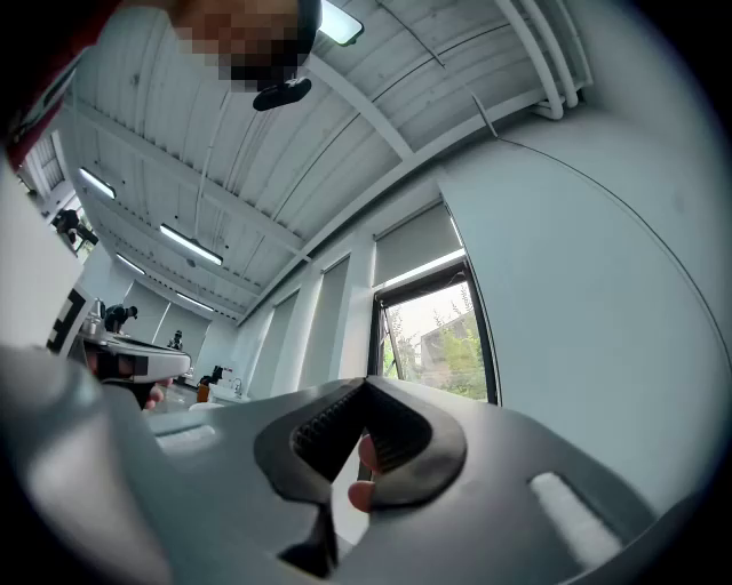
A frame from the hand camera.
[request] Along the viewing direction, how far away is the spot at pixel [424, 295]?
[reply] 119.1cm.
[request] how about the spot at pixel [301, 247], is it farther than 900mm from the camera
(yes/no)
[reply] Yes.
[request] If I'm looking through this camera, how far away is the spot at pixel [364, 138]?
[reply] 116.9cm.
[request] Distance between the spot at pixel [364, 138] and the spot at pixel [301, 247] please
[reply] 147.2cm.
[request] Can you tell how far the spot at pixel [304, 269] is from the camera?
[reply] 235.3cm.
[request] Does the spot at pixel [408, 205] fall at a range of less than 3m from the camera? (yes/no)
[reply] Yes.
